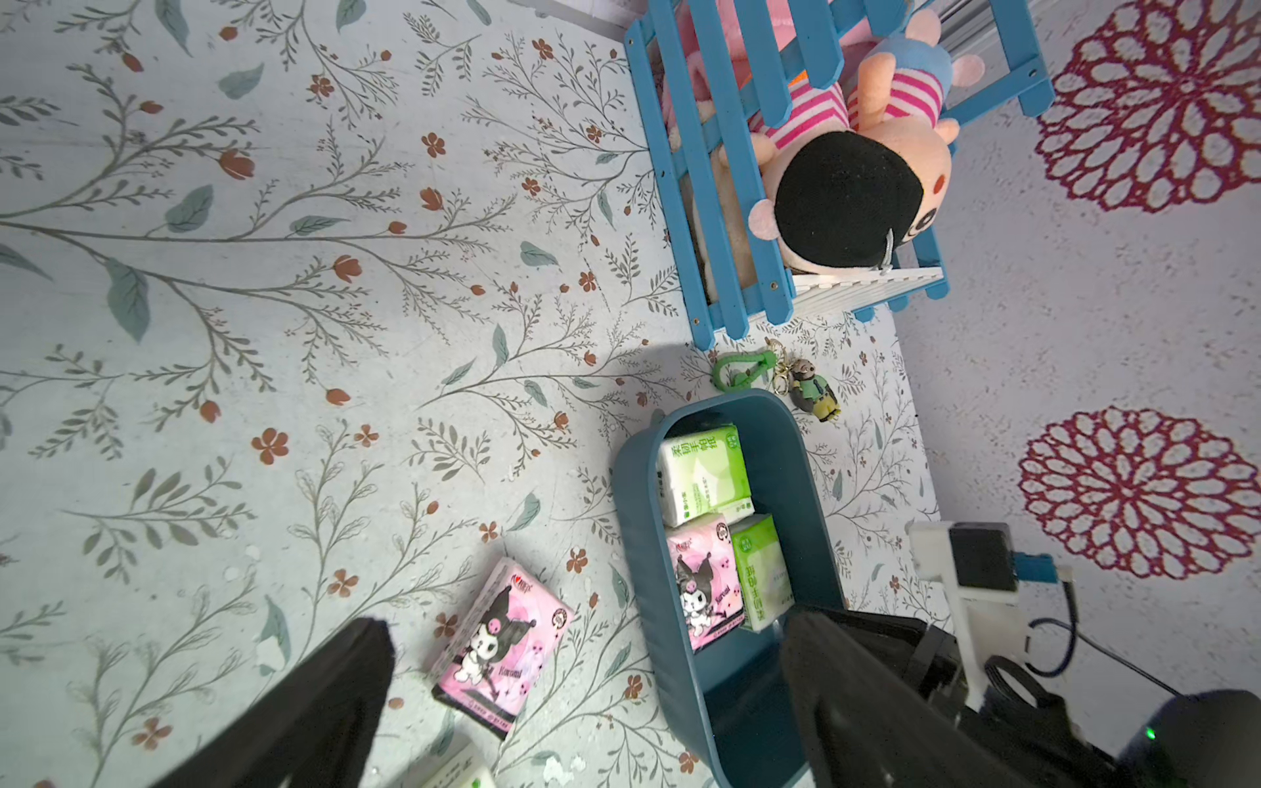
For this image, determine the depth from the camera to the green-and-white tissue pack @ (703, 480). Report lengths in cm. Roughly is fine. 31
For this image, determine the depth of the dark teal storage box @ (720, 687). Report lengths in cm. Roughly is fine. 36
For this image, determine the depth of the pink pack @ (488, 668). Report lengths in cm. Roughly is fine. 25
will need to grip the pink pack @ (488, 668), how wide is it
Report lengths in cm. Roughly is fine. 5
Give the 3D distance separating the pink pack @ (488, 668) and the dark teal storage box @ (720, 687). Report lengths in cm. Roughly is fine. 21
